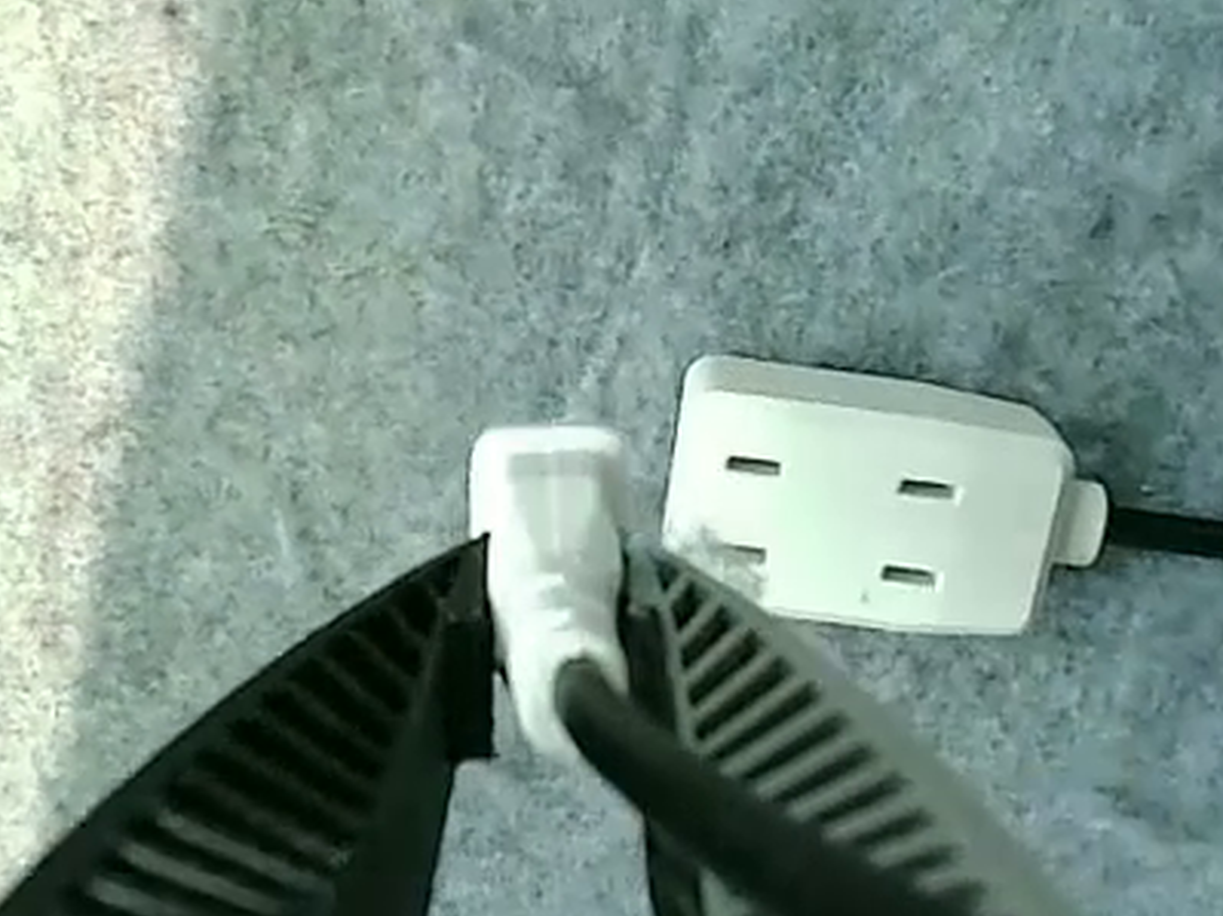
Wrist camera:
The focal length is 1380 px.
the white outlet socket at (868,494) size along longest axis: 0.059 m
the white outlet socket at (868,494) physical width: 0.033 m
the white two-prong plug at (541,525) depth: 0.132 m
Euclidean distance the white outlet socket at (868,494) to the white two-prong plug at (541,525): 0.060 m
